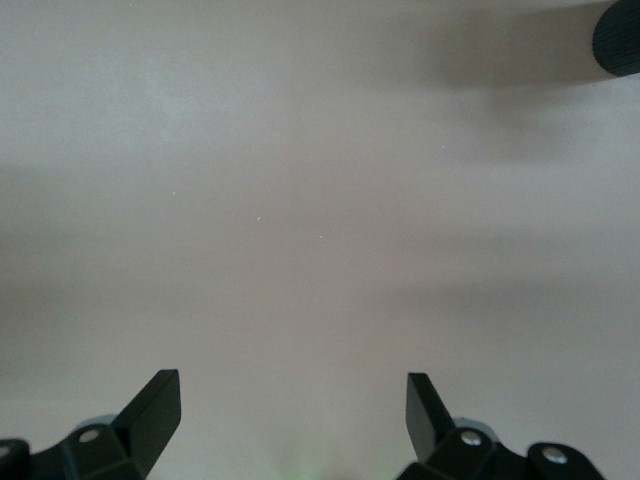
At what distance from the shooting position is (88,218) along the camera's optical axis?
0.582m

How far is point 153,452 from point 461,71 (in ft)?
1.808

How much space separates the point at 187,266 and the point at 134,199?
0.126 meters

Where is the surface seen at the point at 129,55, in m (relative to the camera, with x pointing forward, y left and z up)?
(0.526, 0.265, 0.256)

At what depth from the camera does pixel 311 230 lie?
1.893 ft

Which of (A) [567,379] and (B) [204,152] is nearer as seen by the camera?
(B) [204,152]

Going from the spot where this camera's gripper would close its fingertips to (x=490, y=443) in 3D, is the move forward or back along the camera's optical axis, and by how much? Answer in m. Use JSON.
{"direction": "back", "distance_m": 0.062}

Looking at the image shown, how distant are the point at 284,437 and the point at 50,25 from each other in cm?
71.5

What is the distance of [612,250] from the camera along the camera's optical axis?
571mm

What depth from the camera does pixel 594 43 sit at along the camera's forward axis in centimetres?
50.3

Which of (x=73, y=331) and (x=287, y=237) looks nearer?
(x=287, y=237)

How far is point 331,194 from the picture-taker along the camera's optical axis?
0.564 m

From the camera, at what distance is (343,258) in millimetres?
586

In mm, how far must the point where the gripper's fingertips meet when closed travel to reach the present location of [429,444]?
63

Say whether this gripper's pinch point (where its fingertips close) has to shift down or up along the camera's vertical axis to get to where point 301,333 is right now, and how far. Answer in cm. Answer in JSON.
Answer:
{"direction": "down", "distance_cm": 8.7}

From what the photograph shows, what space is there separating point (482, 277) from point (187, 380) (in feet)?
1.656

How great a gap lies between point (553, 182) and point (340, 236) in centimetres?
31.5

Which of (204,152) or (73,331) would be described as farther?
(73,331)

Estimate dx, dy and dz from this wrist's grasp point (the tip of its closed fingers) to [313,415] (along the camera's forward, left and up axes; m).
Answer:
(0.489, 0.004, -0.235)

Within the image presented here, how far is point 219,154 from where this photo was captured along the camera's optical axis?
1.819 feet

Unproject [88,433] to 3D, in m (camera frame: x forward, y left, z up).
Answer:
(0.114, 0.070, -0.057)

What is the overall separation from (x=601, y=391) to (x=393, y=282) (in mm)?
394

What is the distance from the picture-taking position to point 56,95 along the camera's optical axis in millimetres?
541

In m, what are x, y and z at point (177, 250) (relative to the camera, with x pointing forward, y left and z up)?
(0.590, 0.222, -0.014)

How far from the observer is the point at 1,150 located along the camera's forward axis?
56.2 centimetres
